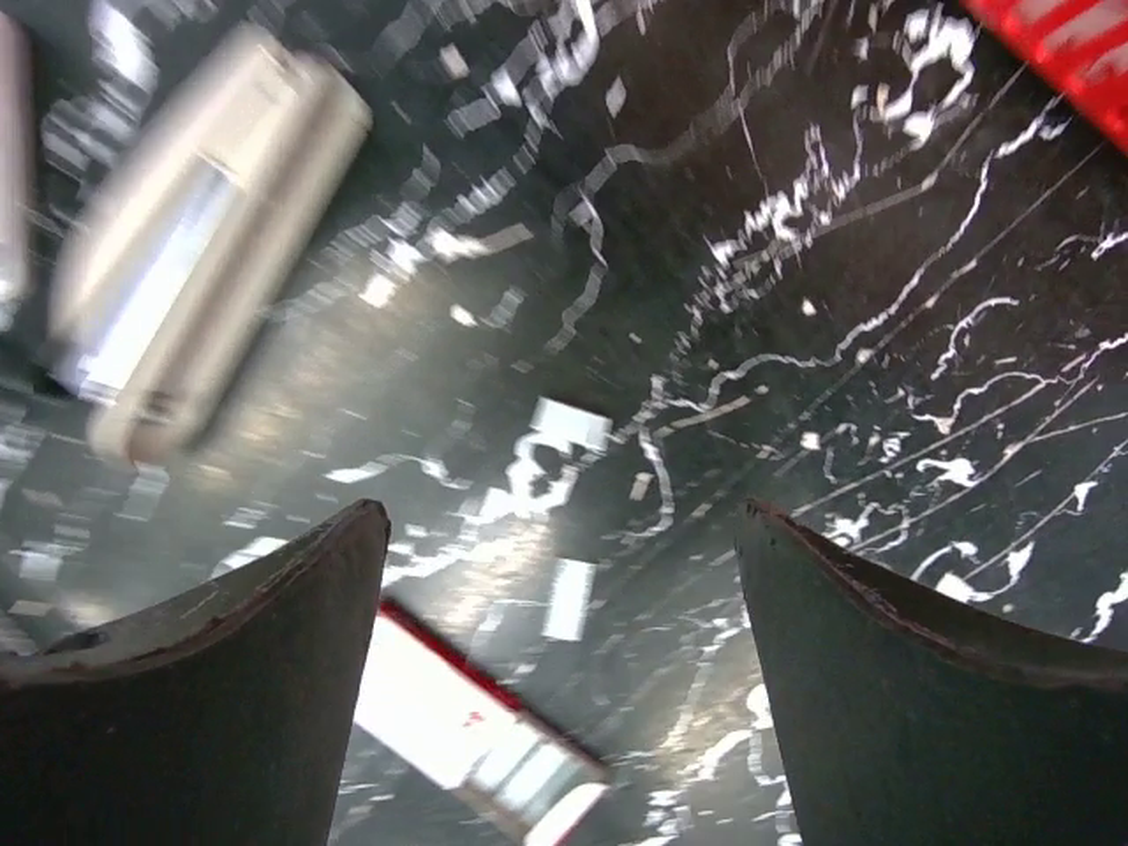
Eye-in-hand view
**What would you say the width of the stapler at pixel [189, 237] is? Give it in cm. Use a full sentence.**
The stapler at pixel [189, 237] measures 7.7cm across.

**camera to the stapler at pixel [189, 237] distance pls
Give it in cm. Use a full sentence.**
The estimated depth of the stapler at pixel [189, 237] from the camera is 23.5cm.

